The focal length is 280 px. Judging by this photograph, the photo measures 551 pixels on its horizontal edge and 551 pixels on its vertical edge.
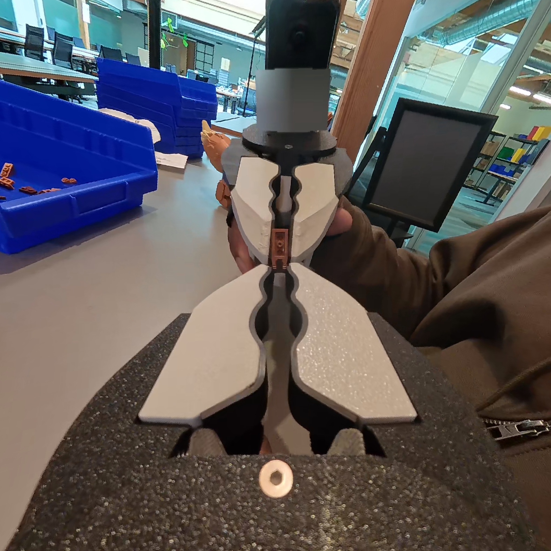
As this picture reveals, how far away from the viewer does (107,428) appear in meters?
0.061

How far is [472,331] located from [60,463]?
32.0 cm

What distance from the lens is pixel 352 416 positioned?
6.2cm

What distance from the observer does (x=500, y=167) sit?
4817mm

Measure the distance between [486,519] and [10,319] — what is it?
27.7 centimetres

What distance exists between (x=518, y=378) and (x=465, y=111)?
0.798 metres

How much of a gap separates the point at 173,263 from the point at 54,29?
703.4cm

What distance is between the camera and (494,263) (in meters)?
0.290

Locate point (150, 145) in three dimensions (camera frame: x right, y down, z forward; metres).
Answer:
(-0.165, -0.172, 0.383)

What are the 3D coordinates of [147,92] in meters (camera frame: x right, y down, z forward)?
(-0.373, -0.529, 0.848)

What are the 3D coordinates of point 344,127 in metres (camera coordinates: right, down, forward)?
(0.389, -0.823, 1.606)

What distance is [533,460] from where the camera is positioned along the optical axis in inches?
6.30

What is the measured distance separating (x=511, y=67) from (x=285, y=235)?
3334 millimetres

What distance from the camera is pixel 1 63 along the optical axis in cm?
189.1

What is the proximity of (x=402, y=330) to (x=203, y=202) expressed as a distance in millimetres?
374

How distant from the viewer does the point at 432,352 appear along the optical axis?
28.4 cm

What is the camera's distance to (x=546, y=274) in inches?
8.91

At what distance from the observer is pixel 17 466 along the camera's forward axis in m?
0.134
